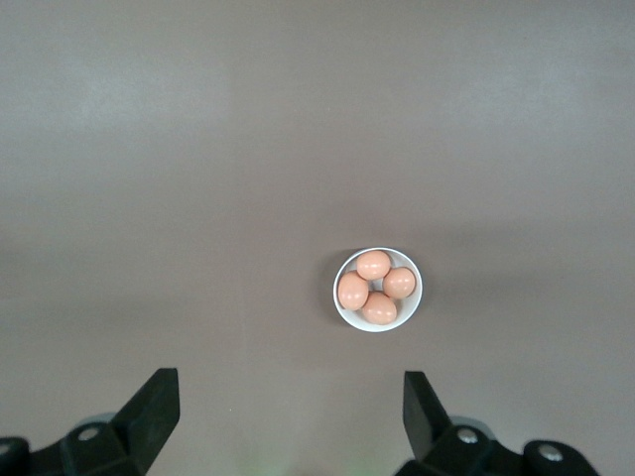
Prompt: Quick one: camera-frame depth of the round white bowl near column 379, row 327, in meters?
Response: 0.522 meters.

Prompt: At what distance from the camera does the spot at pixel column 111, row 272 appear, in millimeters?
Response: 533 millimeters.

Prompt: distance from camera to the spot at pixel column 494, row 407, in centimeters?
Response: 60.0 centimeters.

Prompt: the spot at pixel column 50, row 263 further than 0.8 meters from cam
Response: No.

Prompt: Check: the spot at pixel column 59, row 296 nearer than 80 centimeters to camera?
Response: Yes.

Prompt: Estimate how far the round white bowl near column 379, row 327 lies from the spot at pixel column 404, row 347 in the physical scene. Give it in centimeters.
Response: 8.1 centimeters.

